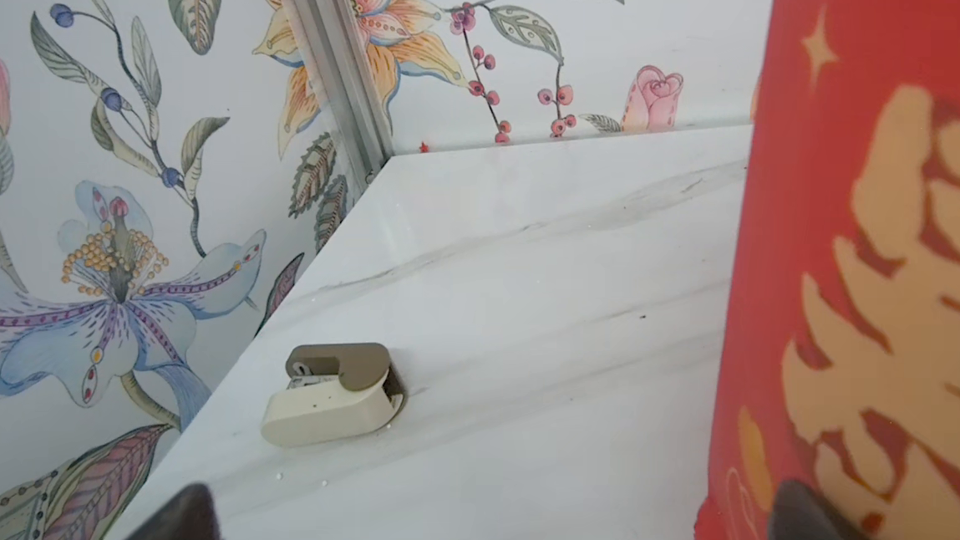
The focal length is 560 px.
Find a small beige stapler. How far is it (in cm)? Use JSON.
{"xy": [344, 396], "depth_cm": 26.3}
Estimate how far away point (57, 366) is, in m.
0.301
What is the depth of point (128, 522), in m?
0.260
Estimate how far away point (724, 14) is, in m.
0.450
